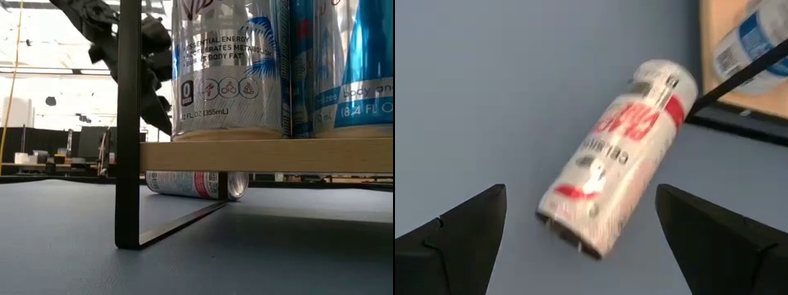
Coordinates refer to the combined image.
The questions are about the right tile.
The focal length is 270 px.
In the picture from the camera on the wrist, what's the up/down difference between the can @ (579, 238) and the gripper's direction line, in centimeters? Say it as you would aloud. five centimetres down
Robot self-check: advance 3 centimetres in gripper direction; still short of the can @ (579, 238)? yes
